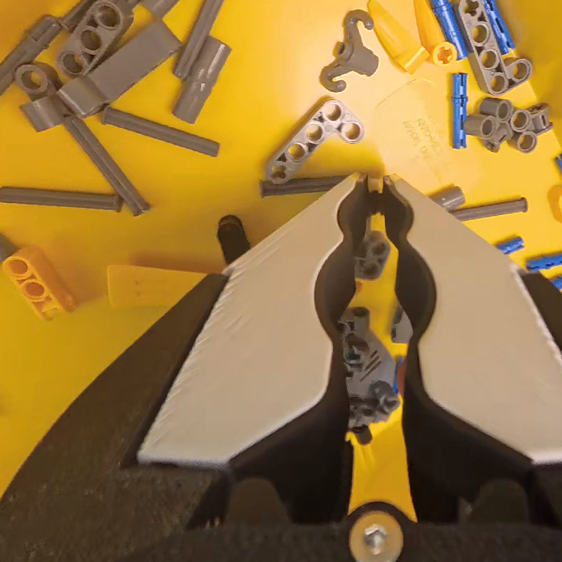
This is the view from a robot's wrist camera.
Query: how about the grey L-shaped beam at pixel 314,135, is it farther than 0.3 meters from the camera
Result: no
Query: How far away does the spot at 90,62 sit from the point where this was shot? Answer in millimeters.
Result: about 134 millimeters
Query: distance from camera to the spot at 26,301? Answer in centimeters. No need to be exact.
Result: about 16 centimeters
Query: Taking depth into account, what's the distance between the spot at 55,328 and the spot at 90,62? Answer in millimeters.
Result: about 87 millimeters
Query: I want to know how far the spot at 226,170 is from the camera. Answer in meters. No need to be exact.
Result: about 0.15 meters
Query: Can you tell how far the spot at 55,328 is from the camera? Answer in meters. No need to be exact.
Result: about 0.18 meters
